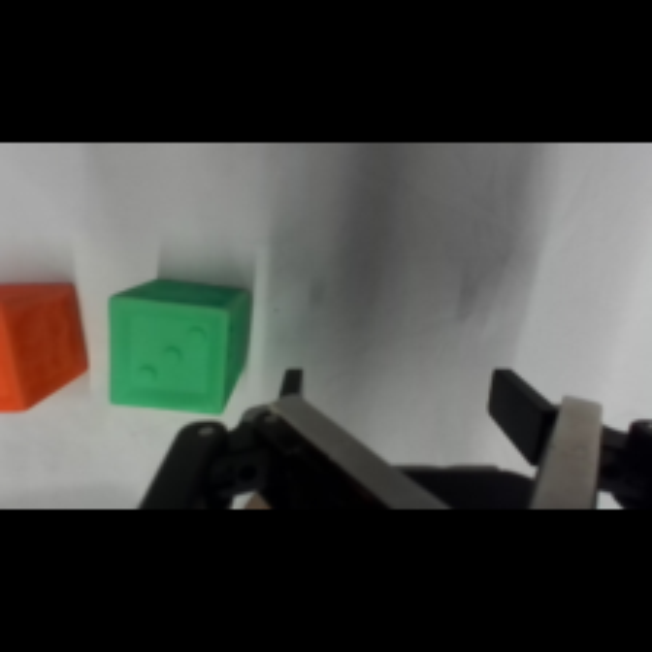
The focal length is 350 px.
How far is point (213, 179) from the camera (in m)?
0.191
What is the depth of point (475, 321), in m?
0.217
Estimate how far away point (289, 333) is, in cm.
21.4
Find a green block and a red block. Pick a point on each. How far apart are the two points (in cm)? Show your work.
Green block: pixel (176, 344), depth: about 16.2 cm
Red block: pixel (42, 339), depth: about 17.9 cm
Gap in the image plane: about 7.5 cm
Depth gap = 17.9 - 16.2 = 1.7 cm
Straight-line distance = sqrt(gap in the image plane^2 + depth gap^2) = sqrt(7.5^2 + 1.7^2) = 7.7 cm
